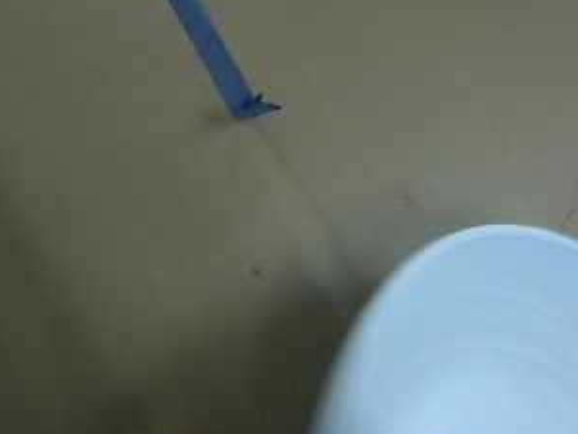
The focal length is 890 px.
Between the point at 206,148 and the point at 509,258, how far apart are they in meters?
0.087

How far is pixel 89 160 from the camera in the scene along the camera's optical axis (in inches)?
8.07

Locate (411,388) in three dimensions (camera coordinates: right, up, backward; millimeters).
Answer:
(31, -43, -226)

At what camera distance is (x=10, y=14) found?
0.671 ft

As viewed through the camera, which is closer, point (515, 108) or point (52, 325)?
point (52, 325)

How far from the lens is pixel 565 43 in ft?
1.106

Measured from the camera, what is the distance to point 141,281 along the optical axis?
0.204 m

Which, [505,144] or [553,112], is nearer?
[505,144]

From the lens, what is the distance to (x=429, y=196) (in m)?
0.268

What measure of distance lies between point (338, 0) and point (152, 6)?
0.220 ft

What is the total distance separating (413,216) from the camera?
262 millimetres

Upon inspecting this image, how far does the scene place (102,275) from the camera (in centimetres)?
19.8

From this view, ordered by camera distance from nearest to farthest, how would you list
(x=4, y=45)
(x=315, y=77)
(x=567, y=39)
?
(x=4, y=45) < (x=315, y=77) < (x=567, y=39)

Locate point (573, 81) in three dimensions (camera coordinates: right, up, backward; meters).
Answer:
(0.104, 0.050, -0.332)

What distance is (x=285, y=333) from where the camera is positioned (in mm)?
222

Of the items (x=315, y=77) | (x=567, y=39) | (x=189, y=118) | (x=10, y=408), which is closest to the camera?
(x=10, y=408)

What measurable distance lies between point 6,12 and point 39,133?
0.031 metres

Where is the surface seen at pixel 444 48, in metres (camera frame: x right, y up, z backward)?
(0.051, 0.055, -0.294)

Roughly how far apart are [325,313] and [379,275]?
0.91 inches

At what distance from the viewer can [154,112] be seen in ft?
0.722

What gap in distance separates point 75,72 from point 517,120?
0.524ft

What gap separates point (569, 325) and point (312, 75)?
0.337 feet

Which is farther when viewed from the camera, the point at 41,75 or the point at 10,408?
the point at 41,75
